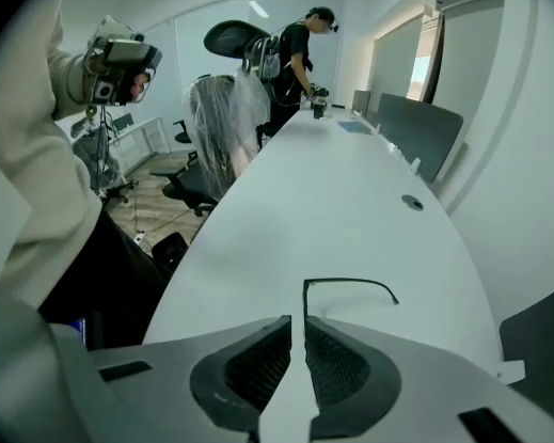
Query: Which one is deeper in the image, the surface at <326, 97> or the surface at <275, 255>? Use a full sentence.
Result: Comparing the surface at <326, 97> and the surface at <275, 255>, the more distant object is the surface at <326, 97>.
Query: Which of the surface at <303, 198> and the surface at <350, 252> is the camera farther from? Use a full sentence.
Result: Between the surface at <303, 198> and the surface at <350, 252>, the greater distance from the camera belongs to the surface at <303, 198>.
Query: What's the camera depth reading for the surface at <422, 127>? Use a full sentence.
Result: In this image, the depth of the surface at <422, 127> is roughly 403 millimeters.
Query: What's the depth to the surface at <408, 167>? Use a full sentence.
Result: The distance from the camera to the surface at <408, 167> is 497 millimeters.
Query: Please report the distance between the lens and the surface at <257, 257>. Use a full sentence.
Result: From the viewpoint of this photo, the surface at <257, 257> is 243 millimeters away.
Query: The surface at <275, 255> from the surface at <408, 167>, distance? Use a full sentence.
Result: The segment joining the surface at <275, 255> and the surface at <408, 167> has a length of 626 millimeters.
